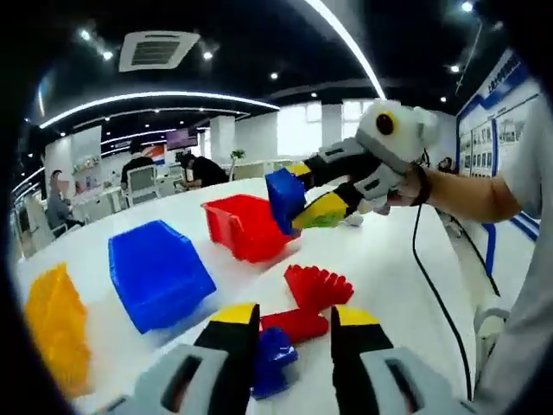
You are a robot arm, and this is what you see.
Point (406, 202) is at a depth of 21.7 centimeters.
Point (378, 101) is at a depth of 14.2 centimeters.
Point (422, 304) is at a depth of 17.9 centimeters.
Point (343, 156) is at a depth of 18.7 centimeters.
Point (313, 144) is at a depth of 451.6 centimeters.
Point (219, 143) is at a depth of 471.9 centimeters.
